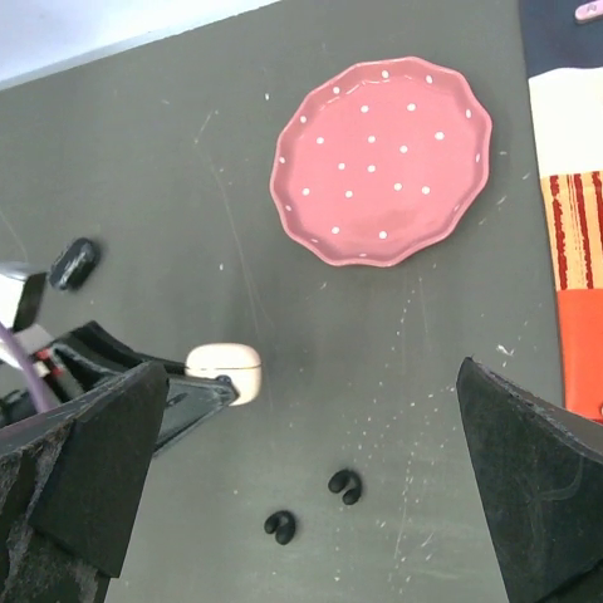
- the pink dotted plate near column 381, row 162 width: 7.6 in
